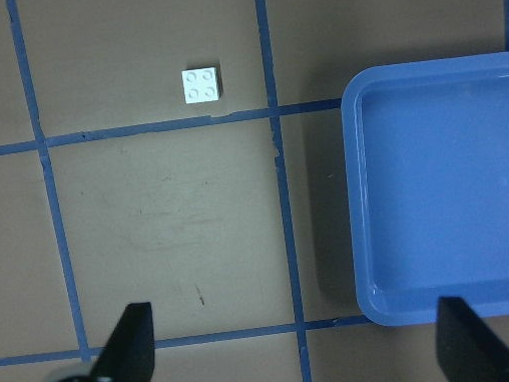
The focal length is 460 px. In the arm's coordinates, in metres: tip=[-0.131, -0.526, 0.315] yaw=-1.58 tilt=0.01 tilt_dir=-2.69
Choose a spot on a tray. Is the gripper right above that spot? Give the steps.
Tray: pixel (463, 192)
Going straight down, the gripper lands at: (268, 160)
Error right in the picture ~ 0.202 m
Error up in the picture ~ -0.037 m
Picture right, in the arm's axes = (cos(yaw), sin(yaw)) = (cos(-1.58), sin(-1.58)) = (-0.009, -1.000)
Picture up, in the arm's axes = (-sin(yaw), cos(yaw)) = (1.000, -0.009)
Move = error right * picture right + error up * picture up = 0.202 * (-0.009, -1.000) + (-0.037) * (1.000, -0.009) = (-0.039, -0.202) m
Target = tip + move = (-0.131, -0.526) + (-0.039, -0.202) = (-0.170, -0.728) m
Length of the move = sqrt((-0.039)**2 + (-0.202)**2) = 0.206 m
Lined up (within 0.02 m)? 0.206 >= 0.02, so no
